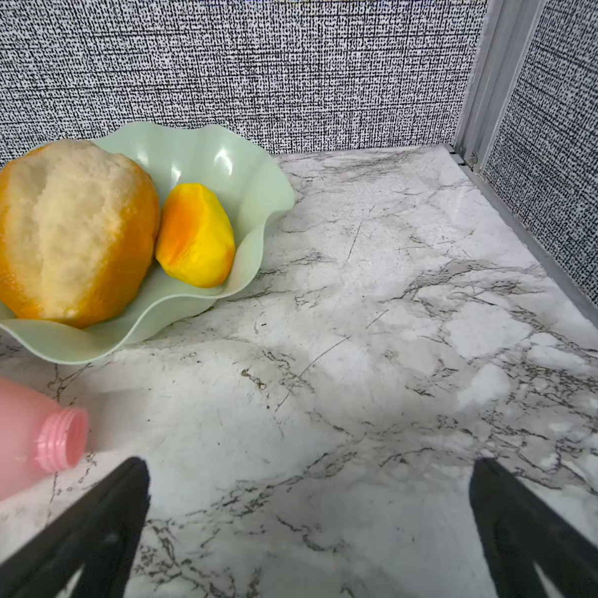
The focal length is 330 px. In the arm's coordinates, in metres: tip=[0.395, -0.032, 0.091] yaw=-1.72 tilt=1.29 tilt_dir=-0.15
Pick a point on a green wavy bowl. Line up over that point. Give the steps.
Green wavy bowl: pixel (260, 165)
Spot straight below the gripper: (316, 548)
Error right in the image ≈ -0.043 m
Error up in the image ≈ 0.217 m
Image right, in the arm's axes = (cos(yaw), sin(yaw)) = (cos(-1.72), sin(-1.72)) = (-0.149, -0.989)
Image up, in the arm's axes = (-sin(yaw), cos(yaw)) = (0.989, -0.149)
Move = error right × image right + error up × image up = -0.043 × (-0.149, -0.989) + 0.217 × (0.989, -0.149) = (0.221, 0.010) m
Target = tip + move = (0.395, -0.032) + (0.221, 0.010) = (0.616, -0.022) m
Length of the move = √(0.221² + 0.010²) = 0.221 m
Lined up already (within 0.02 m)? 0.221 ≥ 0.02, so no
